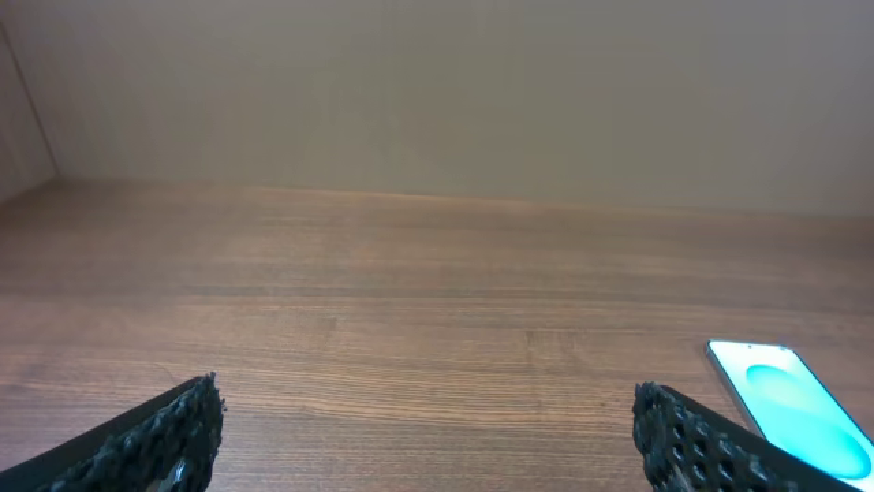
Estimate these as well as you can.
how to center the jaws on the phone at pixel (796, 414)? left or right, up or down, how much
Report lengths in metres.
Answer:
0.25 m to the right, 0.17 m down.
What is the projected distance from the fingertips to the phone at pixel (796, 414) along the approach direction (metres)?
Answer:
About 0.16 m.
